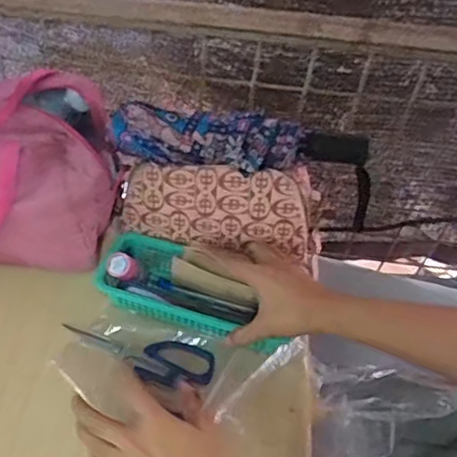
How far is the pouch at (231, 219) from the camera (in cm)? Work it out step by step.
Edge pixels: (124, 177), (315, 223)
True size ≈ 23.2 cm
Size in the image = √((315 − 124)² + (223 − 177)²) = 196 px
Focal length ≈ 570 px
Distance = focal length × true size ÷ size in the image = 570 × 23.2 ÷ 196 = 67.5 cm
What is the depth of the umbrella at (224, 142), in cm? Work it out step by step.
Edge pixels: (110, 128), (368, 153)
True size ≈ 27.4 cm
Size in the image = √((368 − 110)² + (153 − 128)²) = 259 px
Distance = focal length × true size ÷ size in the image = 570 × 27.4 ÷ 259 = 60.3 cm
